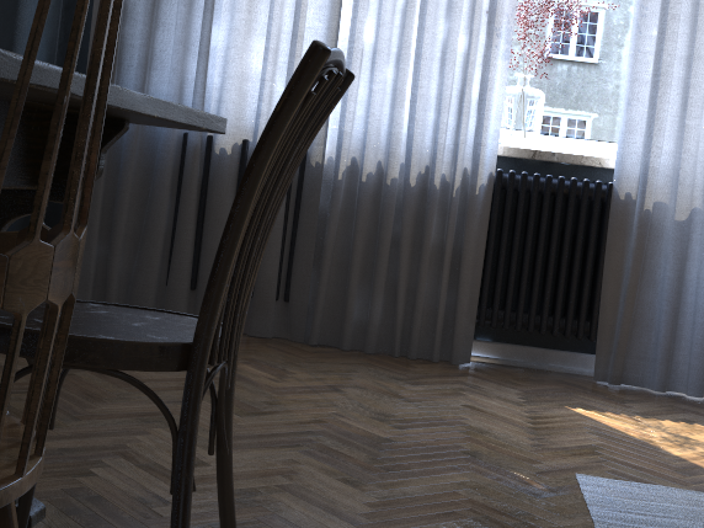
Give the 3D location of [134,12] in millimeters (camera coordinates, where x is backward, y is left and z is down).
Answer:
(-4183, 839, -969)

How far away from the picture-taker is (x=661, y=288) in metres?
3.98

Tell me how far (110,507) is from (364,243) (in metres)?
2.20

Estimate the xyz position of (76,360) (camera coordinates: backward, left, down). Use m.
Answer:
(-1.41, 0.35, 0.12)

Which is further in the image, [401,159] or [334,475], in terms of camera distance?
[401,159]

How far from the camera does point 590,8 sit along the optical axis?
434cm

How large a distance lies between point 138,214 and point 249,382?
1196mm

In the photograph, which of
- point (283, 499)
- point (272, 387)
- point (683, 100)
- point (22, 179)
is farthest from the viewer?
point (683, 100)

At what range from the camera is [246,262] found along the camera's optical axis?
60.7 inches

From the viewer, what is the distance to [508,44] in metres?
4.02

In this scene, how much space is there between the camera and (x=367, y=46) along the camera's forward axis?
13.3 ft

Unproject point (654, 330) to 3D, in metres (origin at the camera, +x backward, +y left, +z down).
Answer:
(-4.01, -1.11, 0.24)

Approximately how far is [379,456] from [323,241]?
5.33ft

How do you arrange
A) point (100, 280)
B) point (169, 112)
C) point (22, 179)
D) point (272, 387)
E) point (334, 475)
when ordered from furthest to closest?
point (100, 280), point (272, 387), point (334, 475), point (22, 179), point (169, 112)

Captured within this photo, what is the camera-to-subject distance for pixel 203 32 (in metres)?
4.11

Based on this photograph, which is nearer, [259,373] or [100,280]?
[259,373]

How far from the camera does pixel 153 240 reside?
165 inches

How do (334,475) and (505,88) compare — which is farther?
(505,88)

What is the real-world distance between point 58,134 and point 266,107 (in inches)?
131

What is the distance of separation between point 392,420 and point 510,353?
4.37 ft

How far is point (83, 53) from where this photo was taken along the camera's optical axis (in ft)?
14.3

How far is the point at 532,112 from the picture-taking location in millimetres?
4161

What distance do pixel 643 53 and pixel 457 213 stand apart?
90 centimetres
